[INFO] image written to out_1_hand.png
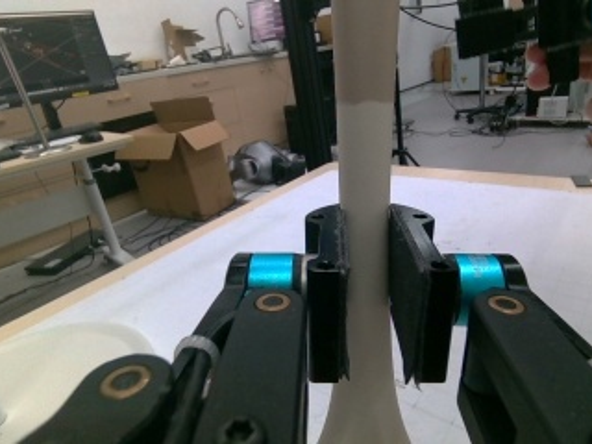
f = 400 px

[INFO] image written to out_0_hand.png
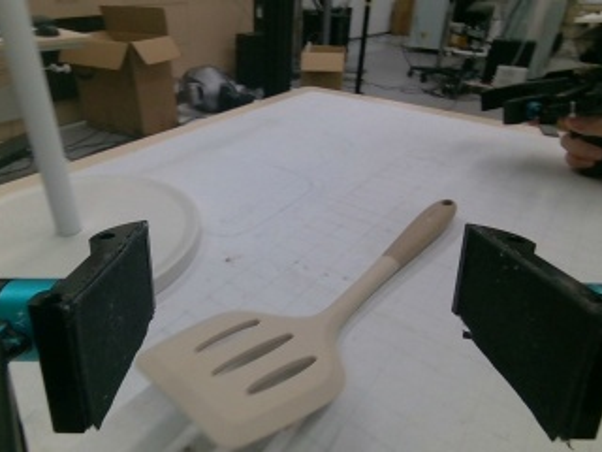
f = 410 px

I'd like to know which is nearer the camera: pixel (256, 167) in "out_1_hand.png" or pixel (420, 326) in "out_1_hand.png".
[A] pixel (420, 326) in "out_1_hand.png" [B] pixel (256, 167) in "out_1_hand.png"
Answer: A
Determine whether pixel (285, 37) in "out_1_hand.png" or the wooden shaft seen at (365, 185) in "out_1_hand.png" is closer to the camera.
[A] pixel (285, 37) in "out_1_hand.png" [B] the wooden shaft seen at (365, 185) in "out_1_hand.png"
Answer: B
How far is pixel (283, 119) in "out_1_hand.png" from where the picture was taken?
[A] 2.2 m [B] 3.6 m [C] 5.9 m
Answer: B
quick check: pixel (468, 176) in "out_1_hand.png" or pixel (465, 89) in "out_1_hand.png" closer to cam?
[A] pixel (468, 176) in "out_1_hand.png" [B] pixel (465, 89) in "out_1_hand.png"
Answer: A
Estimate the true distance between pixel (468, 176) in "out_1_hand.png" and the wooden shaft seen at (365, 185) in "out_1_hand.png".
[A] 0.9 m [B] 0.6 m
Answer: B
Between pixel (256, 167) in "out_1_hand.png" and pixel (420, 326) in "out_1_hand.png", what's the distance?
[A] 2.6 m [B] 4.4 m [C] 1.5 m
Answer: A
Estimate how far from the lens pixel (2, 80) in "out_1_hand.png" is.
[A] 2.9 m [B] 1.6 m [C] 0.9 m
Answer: B
